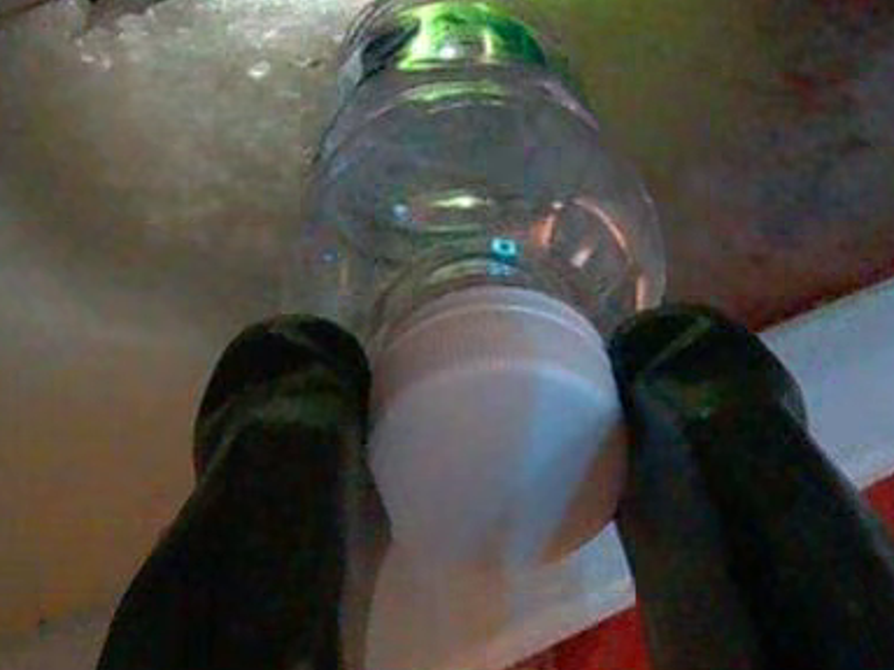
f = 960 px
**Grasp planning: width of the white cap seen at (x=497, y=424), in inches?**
Around 0.9 inches

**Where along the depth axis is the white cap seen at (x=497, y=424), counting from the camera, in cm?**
Around 8.8 centimetres

